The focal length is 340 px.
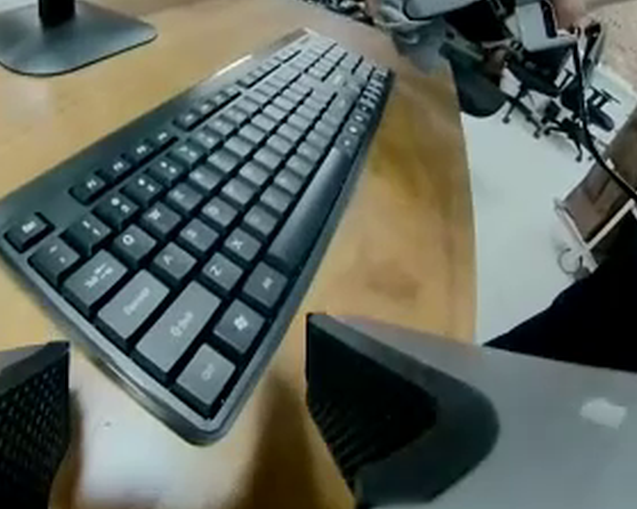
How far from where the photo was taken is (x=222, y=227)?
0.164 metres

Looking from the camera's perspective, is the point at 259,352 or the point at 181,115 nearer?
the point at 259,352

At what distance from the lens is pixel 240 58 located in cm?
33.5

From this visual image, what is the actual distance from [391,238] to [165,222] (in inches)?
5.94

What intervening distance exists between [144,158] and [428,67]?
0.388 meters

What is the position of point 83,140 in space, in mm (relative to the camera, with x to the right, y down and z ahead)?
(-151, -71, 181)

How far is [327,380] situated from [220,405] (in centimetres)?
4.0

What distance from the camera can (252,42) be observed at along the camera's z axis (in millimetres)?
376

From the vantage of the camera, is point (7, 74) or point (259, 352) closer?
point (259, 352)

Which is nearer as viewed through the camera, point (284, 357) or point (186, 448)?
point (186, 448)

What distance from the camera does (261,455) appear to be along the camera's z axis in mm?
138

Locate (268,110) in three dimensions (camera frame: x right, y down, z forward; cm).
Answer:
(-3.3, -10.6, 24.3)

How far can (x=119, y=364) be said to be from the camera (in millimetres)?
113

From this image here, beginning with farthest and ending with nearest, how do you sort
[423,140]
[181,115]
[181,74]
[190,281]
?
[423,140] → [181,74] → [181,115] → [190,281]

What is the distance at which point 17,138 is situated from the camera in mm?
157

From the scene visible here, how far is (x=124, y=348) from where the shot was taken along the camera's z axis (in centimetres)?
11.6

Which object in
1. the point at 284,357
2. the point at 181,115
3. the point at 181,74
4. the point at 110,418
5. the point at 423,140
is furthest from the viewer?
the point at 423,140

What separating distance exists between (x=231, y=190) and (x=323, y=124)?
116 millimetres

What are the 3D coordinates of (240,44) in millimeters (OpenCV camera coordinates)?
(-80, -251, 360)

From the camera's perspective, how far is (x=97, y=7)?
287mm

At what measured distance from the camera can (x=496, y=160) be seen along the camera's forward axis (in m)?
2.314

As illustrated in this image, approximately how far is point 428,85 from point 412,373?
48.6cm
